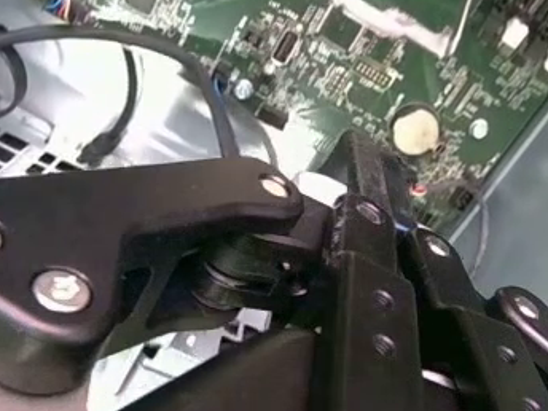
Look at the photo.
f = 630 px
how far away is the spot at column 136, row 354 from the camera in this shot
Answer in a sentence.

The camera depth at the spot at column 136, row 354 is 0.229 meters.

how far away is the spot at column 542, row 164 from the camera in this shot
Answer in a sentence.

The camera depth at the spot at column 542, row 164 is 0.244 meters.

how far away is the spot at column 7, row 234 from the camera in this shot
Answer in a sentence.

The camera depth at the spot at column 7, row 234 is 0.075 meters.

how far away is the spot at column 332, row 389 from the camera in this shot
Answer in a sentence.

The camera depth at the spot at column 332, row 389 is 0.071 meters.

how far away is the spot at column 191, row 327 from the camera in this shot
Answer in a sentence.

The camera depth at the spot at column 191, row 327 is 0.109 meters.

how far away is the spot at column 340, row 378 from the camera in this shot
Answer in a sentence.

The camera depth at the spot at column 340, row 378 is 0.073 meters.

